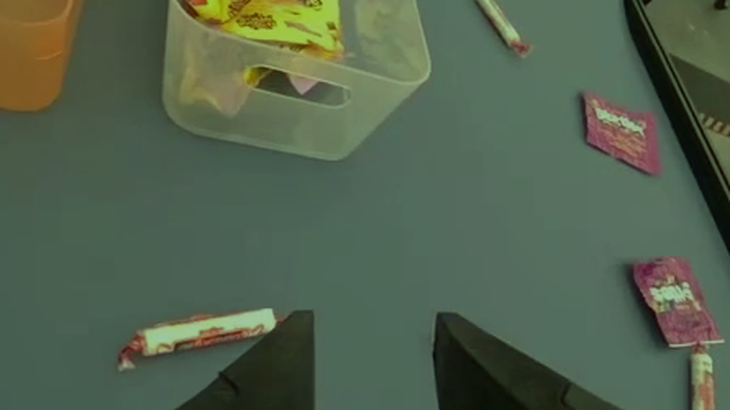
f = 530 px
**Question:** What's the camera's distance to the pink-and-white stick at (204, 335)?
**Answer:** I'd say 24.0 cm.

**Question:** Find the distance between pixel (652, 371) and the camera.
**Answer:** It's roughly 37.7 cm from the lens.

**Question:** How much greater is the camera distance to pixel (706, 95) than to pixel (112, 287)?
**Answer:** My estimate is 267.6 cm.

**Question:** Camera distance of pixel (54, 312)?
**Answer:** Estimated at 22.3 cm.

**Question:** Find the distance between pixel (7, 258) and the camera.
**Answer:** Estimated at 22.6 cm.

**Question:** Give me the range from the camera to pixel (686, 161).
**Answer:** Depth: 55.9 cm.

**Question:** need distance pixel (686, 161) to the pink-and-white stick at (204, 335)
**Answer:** The distance is about 52.0 cm.

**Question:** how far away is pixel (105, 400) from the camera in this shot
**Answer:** The depth is 21.4 cm.

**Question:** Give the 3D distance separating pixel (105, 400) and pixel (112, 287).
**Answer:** I get 5.2 cm.

